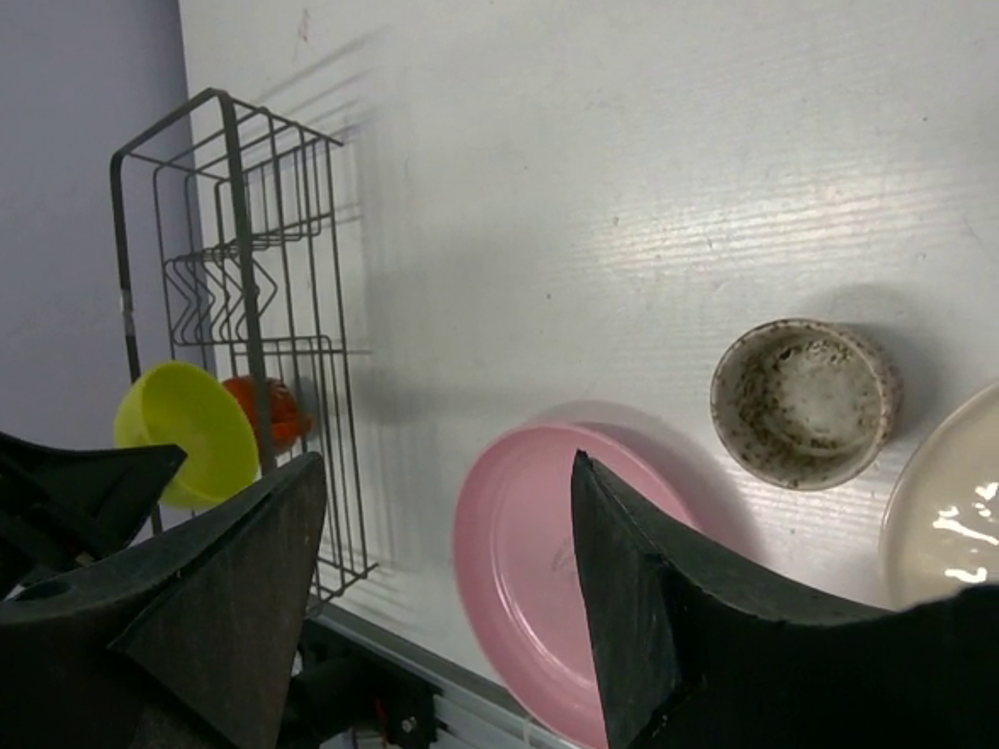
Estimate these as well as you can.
(1) Report the depth value at the dish rack at (257, 323).
1) 103 cm
2) 47 cm
Solution: 2
(2) Report the depth value at the lime-green bowl at (177, 406).
1) 15 cm
2) 26 cm
3) 8 cm
4) 47 cm
Solution: 4
(3) Is the gripper currently to the right of the dish rack at (257, 323), so that it must move left?
1) No
2) Yes
Solution: 2
(4) what's the side-to-side gap from the fingers to the lime-green bowl at (177, 406)
1) right 20 cm
2) left 20 cm
Solution: 2
